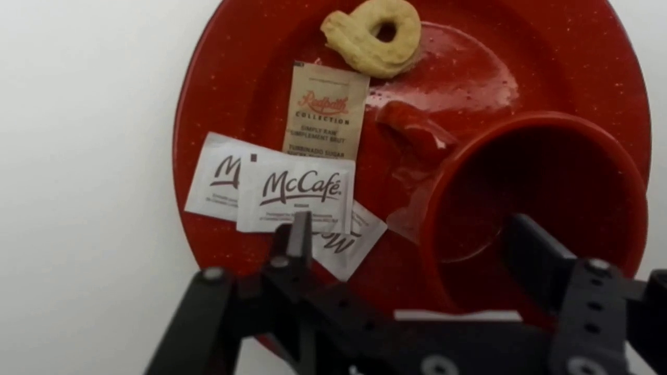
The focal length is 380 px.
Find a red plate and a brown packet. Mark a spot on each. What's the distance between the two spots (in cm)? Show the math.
Red plate: at (522, 55), depth ≈ 21.9 cm
Brown packet: at (330, 90), depth ≈ 20.9 cm
Gap across the image ≈ 11.2 cm
Depth gap = 21.9 - 20.9 = 1.0 cm
Total distance = √(gap across the image² + depth gap²) = √(11.2² + 1.0²) = 11.2 cm
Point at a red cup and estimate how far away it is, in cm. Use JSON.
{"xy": [543, 167], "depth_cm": 20.2}
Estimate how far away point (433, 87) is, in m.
0.219
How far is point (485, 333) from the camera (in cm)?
9.2
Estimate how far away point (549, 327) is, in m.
0.162
